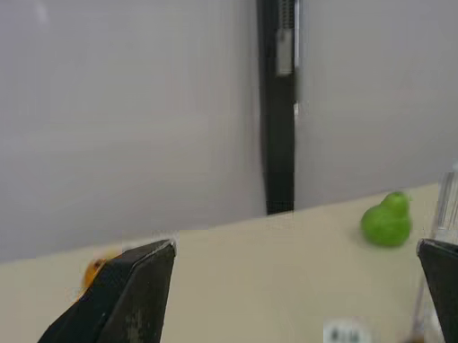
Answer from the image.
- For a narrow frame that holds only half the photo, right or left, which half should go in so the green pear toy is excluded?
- Left
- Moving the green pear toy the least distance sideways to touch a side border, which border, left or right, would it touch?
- Right
